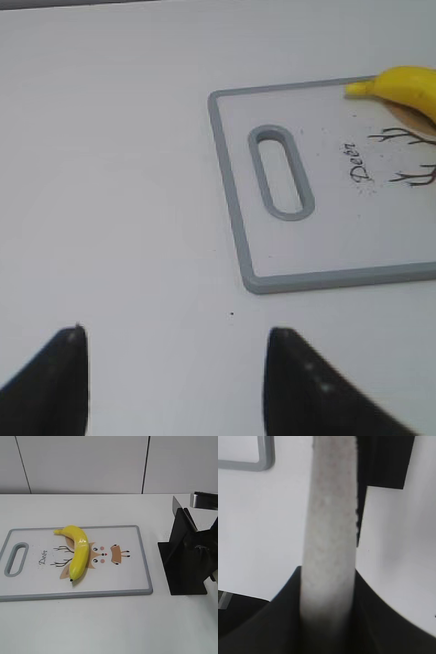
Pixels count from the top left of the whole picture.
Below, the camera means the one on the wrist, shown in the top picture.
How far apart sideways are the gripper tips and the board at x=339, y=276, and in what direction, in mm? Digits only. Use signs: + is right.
+122
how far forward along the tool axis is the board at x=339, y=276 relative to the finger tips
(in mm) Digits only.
254
